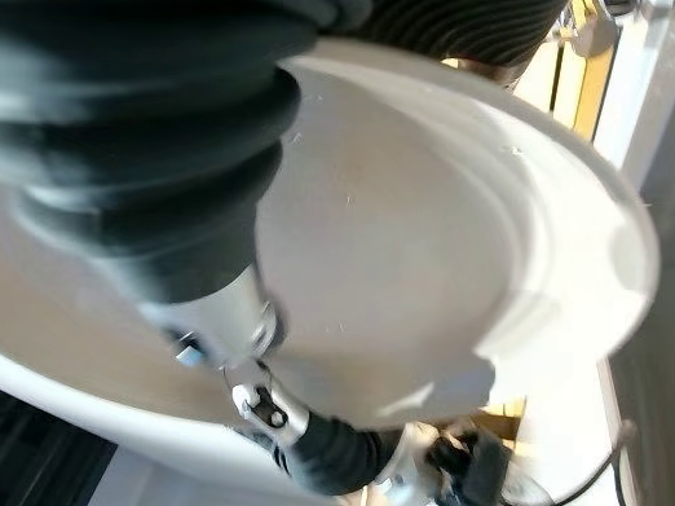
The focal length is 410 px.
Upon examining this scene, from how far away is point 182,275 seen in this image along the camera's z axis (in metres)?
0.094

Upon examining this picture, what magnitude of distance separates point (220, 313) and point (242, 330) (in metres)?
0.021

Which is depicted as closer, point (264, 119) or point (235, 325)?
point (264, 119)

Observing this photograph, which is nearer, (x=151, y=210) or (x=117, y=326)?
(x=151, y=210)

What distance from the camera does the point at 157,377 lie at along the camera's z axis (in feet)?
0.781

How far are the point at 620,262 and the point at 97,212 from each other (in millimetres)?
158

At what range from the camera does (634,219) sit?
0.123 metres

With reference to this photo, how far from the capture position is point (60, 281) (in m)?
0.189

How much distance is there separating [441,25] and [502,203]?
89 millimetres

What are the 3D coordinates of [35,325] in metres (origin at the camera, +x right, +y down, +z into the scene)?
(-0.141, 0.034, 0.192)

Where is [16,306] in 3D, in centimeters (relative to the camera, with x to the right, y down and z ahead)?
(-14.9, 2.5, 19.2)

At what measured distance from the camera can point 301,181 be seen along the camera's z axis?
193 mm

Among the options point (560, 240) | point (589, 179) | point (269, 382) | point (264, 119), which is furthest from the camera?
point (269, 382)

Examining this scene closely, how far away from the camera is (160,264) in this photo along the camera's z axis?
0.282 ft

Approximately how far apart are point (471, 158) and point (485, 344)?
11.2 centimetres

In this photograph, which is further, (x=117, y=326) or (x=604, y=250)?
(x=117, y=326)

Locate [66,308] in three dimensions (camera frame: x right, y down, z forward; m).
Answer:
(-0.126, 0.026, 0.192)

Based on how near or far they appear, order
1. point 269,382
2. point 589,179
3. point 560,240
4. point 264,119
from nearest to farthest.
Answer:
point 264,119 → point 589,179 → point 560,240 → point 269,382

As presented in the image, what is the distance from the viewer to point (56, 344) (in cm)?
19.3

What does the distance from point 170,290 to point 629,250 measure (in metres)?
0.143

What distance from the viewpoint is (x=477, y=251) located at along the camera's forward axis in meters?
0.191

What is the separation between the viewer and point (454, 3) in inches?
3.35

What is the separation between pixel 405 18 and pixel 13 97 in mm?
68
